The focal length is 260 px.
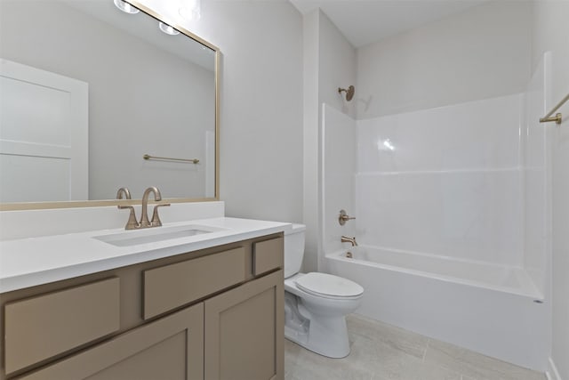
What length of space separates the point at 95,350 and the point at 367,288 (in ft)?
6.18

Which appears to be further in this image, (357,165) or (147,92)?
(357,165)

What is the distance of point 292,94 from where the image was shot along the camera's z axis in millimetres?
2184

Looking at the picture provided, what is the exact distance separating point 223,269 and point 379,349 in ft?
4.39

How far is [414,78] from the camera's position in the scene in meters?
2.53

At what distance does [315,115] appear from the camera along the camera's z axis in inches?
88.0

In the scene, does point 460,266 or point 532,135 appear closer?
point 532,135

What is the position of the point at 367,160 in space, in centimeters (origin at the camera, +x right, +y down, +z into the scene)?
(90, -32, 279)

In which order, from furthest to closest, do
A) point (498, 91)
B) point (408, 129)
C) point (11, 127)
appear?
point (408, 129), point (498, 91), point (11, 127)

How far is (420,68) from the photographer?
2.50 m

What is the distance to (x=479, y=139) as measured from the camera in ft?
7.27

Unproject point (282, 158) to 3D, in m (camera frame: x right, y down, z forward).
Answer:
(-0.02, -0.25, 2.07)

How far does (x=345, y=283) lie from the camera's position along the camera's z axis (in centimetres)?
171

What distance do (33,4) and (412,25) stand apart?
2773mm

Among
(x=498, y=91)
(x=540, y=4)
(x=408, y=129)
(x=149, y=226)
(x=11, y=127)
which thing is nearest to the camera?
(x=11, y=127)

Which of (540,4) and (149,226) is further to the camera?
(540,4)

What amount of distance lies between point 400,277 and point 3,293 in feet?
6.73

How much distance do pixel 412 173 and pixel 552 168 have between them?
1.10m

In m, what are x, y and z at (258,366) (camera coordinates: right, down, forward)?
(-0.11, 0.74, 1.09)

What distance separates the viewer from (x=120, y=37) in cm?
117

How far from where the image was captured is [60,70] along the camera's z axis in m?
0.99

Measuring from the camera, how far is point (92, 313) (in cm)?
60

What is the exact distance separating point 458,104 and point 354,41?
122 cm
